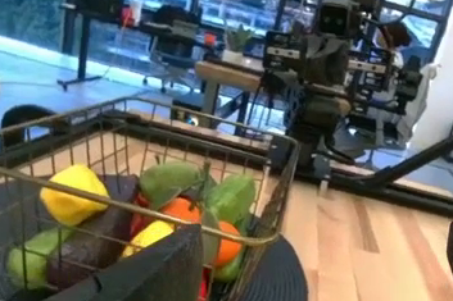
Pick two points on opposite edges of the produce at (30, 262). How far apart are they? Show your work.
True size ≈ 4.8 cm
Endpoints: (18, 287), (46, 231)
Apparent size = √((46 - 18)² + (287 - 231)²) = 63 px
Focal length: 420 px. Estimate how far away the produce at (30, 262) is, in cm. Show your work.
Depth = focal length · true size / apparent size = 420 · 4.8 / 63 = 32.0 cm
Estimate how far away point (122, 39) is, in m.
4.297
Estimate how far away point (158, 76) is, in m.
4.326
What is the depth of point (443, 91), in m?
4.672
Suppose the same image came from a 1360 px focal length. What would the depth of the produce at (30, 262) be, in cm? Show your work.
Depth = focal length · true size / apparent size = 1360 · 4.8 / 63 = 103.6 cm
